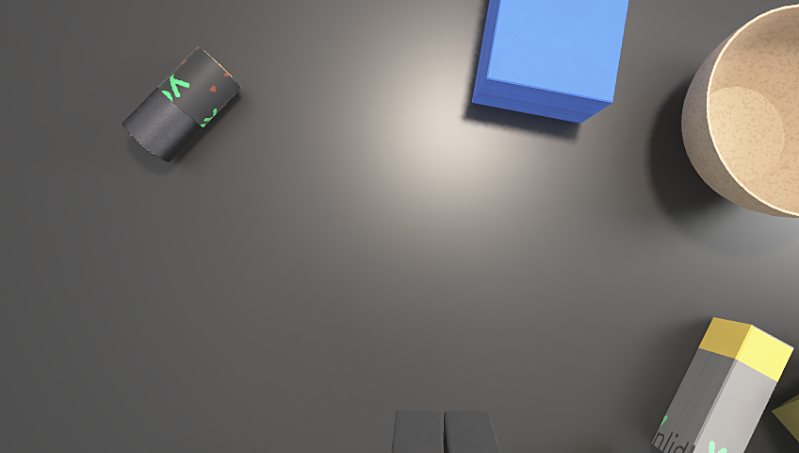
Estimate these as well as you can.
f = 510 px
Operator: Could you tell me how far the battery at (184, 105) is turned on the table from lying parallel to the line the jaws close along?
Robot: around 48°
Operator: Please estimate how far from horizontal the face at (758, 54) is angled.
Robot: around 57°
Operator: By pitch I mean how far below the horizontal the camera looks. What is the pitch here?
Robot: around 86°
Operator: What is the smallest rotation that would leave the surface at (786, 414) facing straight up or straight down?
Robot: around 90°
